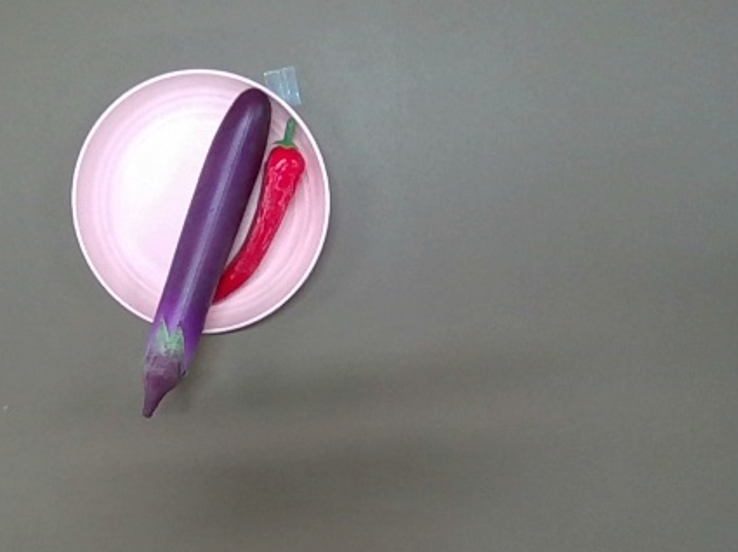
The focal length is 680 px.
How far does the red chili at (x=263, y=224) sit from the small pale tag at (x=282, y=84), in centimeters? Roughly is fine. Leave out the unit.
11
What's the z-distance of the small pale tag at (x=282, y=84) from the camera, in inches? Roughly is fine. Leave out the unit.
20
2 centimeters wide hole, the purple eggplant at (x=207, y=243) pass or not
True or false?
false
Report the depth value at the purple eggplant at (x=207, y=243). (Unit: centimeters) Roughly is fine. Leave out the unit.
50
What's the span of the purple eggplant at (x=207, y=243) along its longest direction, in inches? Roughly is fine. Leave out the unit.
10
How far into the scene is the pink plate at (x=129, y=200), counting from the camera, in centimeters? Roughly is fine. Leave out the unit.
53
